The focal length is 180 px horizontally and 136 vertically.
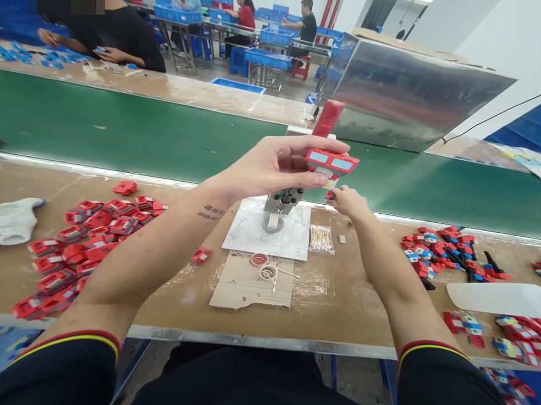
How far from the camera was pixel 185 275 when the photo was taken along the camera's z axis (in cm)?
37.6

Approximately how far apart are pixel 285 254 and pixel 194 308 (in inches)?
8.56

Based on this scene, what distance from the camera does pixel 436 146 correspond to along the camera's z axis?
1.07m

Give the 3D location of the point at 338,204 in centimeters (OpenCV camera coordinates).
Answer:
(17.5, 0.7, 44.3)

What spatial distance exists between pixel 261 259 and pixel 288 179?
1.023 ft

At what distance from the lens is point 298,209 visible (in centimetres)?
50.3

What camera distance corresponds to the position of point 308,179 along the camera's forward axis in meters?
0.17

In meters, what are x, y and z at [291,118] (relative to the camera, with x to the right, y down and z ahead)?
(0.113, -0.580, 0.920)

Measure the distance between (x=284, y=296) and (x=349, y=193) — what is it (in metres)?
0.36

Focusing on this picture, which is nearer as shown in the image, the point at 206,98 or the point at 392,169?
the point at 206,98

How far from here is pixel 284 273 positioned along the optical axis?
394 mm

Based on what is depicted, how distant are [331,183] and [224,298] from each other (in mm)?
358

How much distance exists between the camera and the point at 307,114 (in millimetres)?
988

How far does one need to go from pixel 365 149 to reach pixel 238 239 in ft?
3.12

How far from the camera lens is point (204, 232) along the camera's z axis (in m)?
0.21

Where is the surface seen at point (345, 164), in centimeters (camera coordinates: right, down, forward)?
(6.9, -4.6, 15.9)

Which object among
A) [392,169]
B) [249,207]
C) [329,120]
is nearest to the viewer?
[329,120]

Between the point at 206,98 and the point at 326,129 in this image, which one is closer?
the point at 326,129

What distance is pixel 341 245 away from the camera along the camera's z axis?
458 mm

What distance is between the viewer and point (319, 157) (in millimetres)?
167

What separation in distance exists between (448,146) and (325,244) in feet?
4.59

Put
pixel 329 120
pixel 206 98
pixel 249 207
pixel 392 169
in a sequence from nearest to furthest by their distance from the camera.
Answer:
pixel 329 120 < pixel 249 207 < pixel 206 98 < pixel 392 169

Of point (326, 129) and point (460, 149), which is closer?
point (326, 129)
